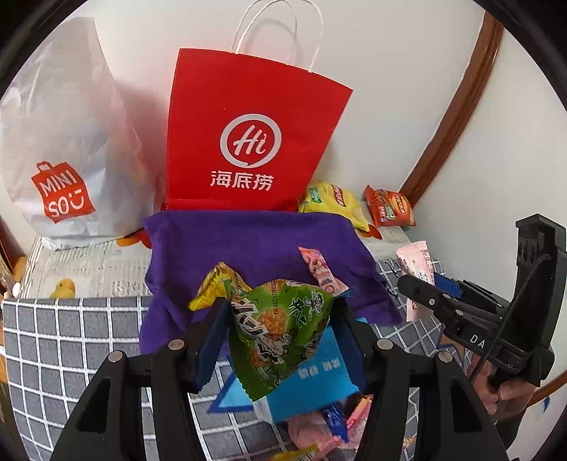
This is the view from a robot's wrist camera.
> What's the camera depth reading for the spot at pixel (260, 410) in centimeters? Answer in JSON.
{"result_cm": 18.0}
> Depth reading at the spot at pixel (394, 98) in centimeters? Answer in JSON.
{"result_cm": 37.4}
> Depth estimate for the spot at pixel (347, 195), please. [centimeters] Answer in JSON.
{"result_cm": 49.2}
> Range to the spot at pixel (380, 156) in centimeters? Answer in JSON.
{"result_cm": 51.6}
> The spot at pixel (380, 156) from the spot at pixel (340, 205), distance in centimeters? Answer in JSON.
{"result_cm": 21.6}
